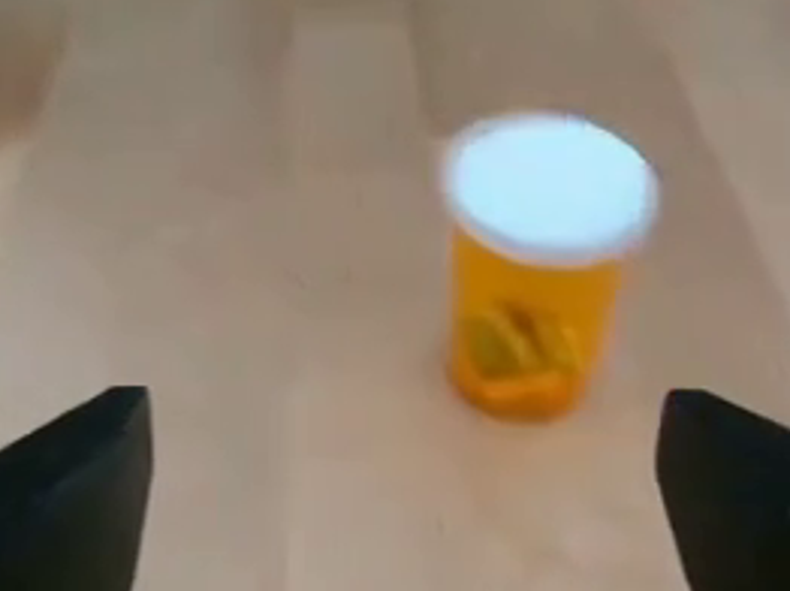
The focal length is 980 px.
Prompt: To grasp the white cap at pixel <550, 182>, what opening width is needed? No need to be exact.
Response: Around 5 cm across.

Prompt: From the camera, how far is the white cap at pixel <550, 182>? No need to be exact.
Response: 22 cm.

